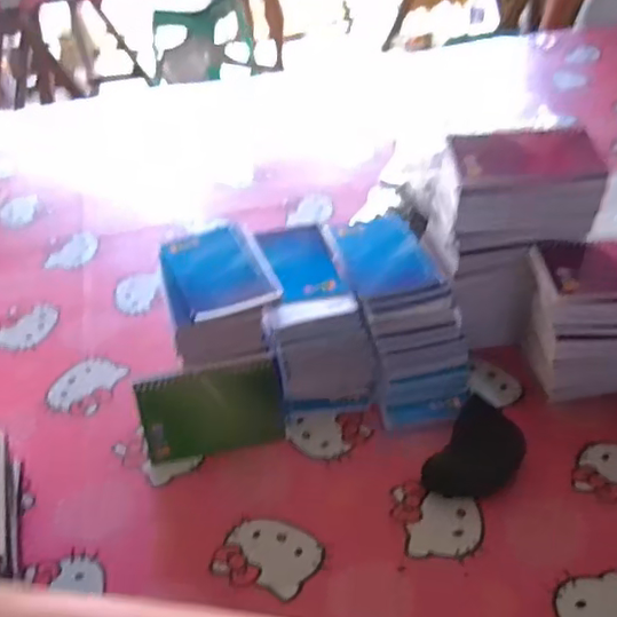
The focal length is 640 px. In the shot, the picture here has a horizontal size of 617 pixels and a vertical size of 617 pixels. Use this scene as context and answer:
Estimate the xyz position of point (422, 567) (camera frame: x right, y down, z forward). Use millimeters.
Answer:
(92, 209, 486)

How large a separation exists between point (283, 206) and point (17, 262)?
360mm

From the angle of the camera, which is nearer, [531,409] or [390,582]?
[390,582]

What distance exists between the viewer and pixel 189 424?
588 millimetres

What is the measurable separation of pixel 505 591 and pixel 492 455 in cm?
12.3

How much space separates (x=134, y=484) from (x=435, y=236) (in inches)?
14.85

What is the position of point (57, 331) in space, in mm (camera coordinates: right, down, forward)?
(-293, 32, 756)

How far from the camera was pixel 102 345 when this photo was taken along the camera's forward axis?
732 mm

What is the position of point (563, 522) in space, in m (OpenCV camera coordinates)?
(0.213, 0.180, 0.513)

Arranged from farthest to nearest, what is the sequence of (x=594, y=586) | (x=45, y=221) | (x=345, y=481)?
(x=45, y=221) > (x=345, y=481) > (x=594, y=586)

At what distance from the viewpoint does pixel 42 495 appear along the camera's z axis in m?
0.56

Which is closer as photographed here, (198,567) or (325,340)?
(198,567)

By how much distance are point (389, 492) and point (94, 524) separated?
0.26 m

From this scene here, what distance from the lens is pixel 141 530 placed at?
0.53 m

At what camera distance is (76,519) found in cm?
53.9

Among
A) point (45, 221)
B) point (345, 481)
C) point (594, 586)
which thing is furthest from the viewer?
point (45, 221)

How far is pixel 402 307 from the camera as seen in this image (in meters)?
0.61

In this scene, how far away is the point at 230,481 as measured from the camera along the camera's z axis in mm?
566

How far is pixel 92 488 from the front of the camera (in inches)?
22.29

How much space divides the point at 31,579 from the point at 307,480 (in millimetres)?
249

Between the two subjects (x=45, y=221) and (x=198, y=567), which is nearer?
(x=198, y=567)

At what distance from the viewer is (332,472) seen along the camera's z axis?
0.57m

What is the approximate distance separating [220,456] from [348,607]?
19.5 cm
